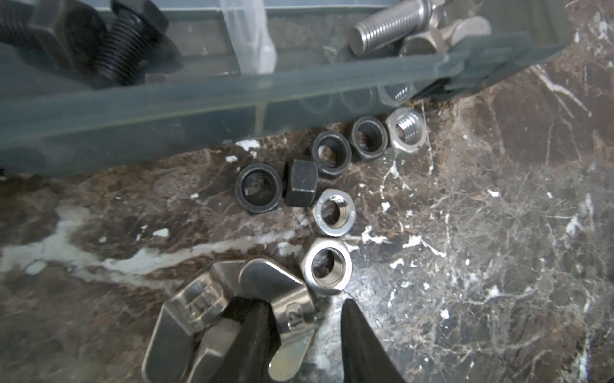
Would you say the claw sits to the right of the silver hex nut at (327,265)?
nope
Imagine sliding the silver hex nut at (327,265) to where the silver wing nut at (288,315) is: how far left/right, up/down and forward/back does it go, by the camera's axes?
left by 1.8 centimetres, down by 1.2 centimetres, back by 2.1 centimetres
